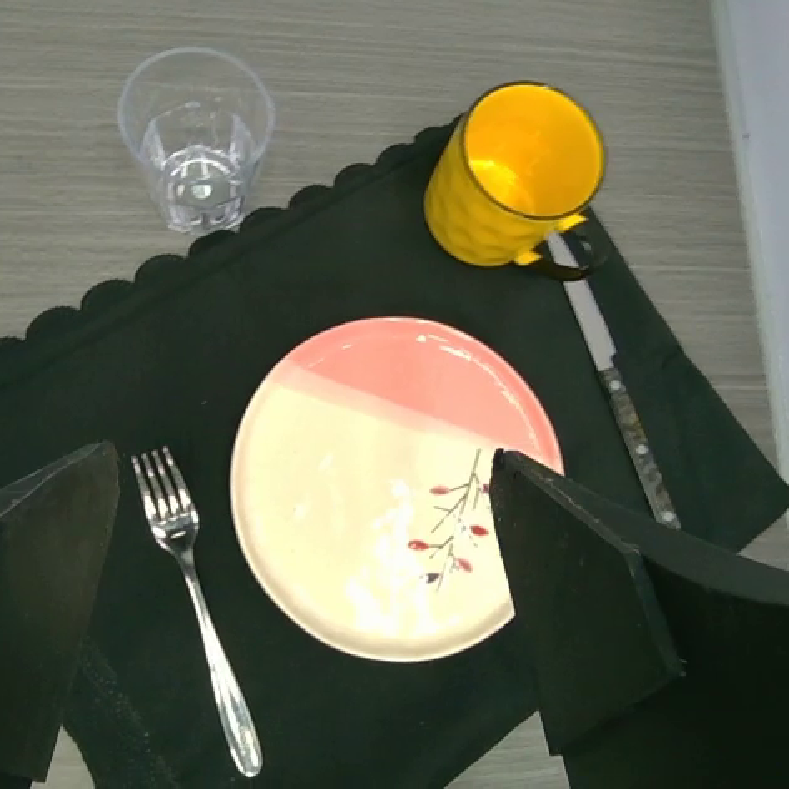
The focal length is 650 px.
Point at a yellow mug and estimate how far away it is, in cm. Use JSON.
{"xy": [516, 172], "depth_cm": 43.1}
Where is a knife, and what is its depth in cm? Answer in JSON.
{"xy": [615, 392], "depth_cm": 43.9}
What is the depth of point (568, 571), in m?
0.10
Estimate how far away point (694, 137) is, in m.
0.50
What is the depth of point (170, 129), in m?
0.39
